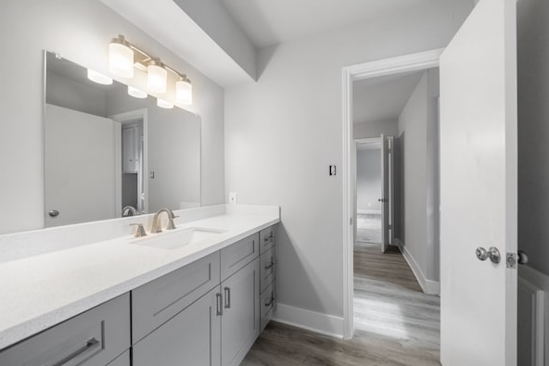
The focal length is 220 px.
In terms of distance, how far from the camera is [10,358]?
0.49m

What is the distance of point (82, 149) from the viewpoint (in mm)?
1160

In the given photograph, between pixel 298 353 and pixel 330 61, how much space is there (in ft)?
7.20

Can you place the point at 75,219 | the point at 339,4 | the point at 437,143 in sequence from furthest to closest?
the point at 437,143 > the point at 339,4 > the point at 75,219

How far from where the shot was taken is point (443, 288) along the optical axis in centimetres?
142

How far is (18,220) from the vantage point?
923 mm

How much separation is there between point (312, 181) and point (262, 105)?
0.83 metres

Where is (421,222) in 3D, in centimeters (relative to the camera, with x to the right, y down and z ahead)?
(175, 48, 264)

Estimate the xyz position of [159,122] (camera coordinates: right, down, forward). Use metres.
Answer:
(-0.80, -0.42, 1.59)

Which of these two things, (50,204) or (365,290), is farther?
(365,290)

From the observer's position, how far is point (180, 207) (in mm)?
1739

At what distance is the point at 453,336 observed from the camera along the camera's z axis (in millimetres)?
1267

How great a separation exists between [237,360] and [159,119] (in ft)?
5.40

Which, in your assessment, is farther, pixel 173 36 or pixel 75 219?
pixel 173 36

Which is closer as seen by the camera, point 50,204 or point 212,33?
point 50,204

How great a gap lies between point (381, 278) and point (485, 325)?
74.5 inches

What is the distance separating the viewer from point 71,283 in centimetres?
69

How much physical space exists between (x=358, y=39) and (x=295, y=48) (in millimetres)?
509

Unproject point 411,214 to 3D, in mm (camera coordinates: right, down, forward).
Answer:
(1966, 456, 3188)

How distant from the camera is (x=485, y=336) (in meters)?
0.97

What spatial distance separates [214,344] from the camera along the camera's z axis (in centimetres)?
113

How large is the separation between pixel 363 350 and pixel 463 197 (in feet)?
4.06

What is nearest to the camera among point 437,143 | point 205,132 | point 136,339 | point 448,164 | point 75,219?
point 136,339
